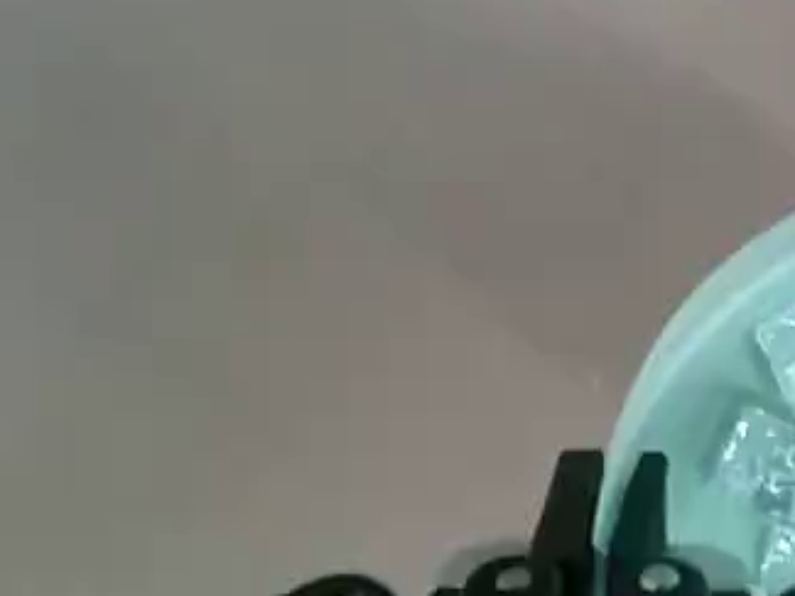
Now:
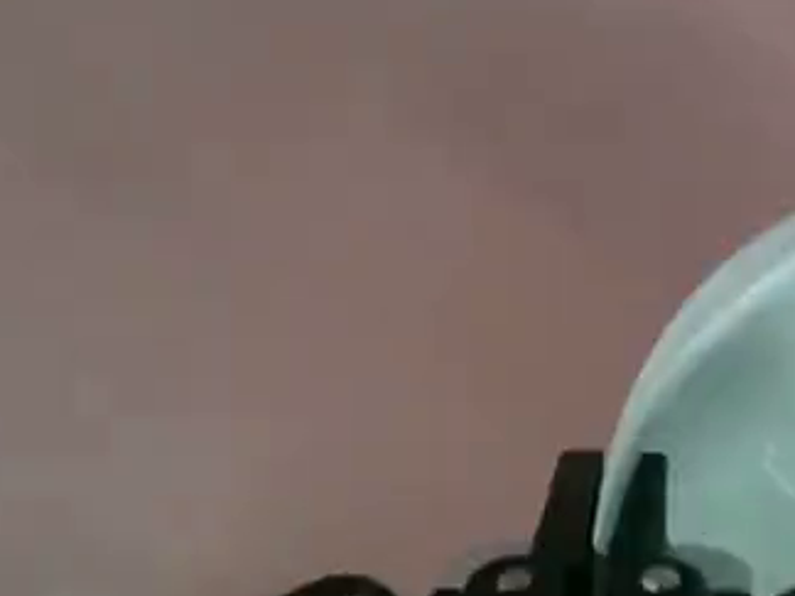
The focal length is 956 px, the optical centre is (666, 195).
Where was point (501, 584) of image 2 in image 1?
on the gripper
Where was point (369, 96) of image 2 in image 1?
out of view
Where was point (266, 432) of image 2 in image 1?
out of view
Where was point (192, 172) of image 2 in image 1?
out of view
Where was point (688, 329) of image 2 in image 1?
moved
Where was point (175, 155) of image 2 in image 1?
out of view
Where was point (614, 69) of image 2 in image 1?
out of view
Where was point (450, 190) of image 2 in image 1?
out of view
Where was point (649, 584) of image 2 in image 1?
on the gripper
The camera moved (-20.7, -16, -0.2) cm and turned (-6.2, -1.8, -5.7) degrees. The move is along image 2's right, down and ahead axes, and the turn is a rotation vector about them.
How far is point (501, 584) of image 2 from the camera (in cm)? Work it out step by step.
Same point in image 1: it moves with the camera, so can't triangulate
Depth ≈ 10.8 cm
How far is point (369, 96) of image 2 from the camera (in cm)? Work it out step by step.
Same point in image 1: out of view, so can't triangulate
Depth ≈ 45.1 cm
